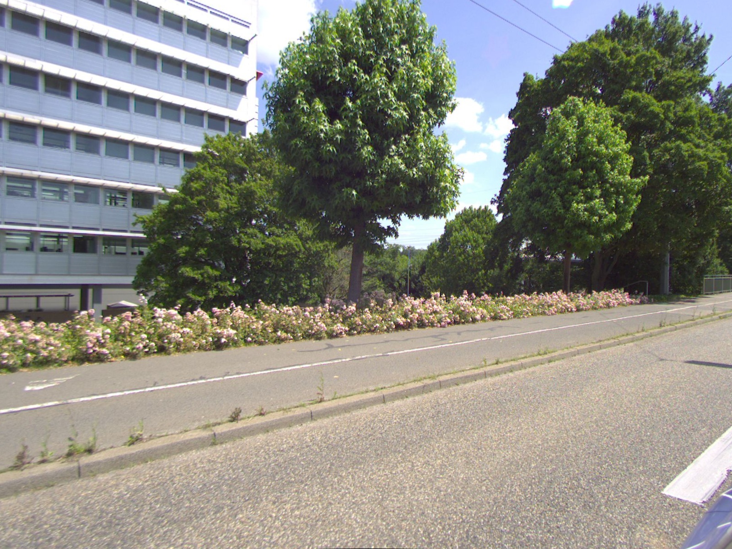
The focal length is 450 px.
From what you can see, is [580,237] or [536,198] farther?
[536,198]

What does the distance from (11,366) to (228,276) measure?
50.9 feet

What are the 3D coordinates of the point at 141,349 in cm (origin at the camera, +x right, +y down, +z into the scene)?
(-335, 108, 684)

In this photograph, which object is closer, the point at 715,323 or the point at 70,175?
the point at 715,323

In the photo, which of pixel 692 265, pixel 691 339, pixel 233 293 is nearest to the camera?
pixel 691 339

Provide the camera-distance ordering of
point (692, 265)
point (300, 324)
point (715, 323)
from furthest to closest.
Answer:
point (692, 265), point (715, 323), point (300, 324)

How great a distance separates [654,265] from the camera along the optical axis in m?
26.6

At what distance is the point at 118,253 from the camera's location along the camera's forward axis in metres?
33.2

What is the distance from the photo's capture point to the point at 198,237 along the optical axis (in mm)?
20380

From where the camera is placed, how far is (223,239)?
22597mm

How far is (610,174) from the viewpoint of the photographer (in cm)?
1708

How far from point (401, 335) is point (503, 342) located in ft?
6.67

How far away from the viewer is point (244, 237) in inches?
817

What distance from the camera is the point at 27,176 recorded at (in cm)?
2985

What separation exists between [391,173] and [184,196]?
47.2 ft

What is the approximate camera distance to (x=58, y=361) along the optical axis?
242 inches

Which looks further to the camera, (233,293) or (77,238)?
(77,238)

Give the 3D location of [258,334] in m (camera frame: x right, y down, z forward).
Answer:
(-1.90, 1.02, 8.10)

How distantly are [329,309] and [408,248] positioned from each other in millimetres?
53476

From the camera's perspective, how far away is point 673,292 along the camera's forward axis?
85.3 feet

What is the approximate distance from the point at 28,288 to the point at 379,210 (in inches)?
1837

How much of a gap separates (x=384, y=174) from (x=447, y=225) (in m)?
40.8

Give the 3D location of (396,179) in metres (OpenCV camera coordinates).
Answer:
(0.66, -1.96, 9.69)
